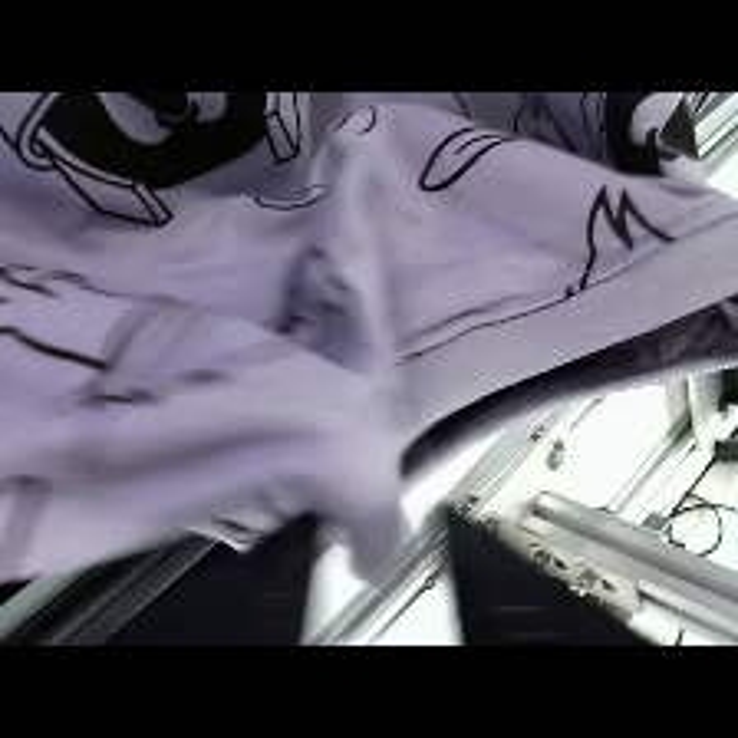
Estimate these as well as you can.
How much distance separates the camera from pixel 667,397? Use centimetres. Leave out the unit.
58.2
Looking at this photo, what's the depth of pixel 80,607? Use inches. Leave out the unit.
13.4
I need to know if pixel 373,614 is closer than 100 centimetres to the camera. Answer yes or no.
yes
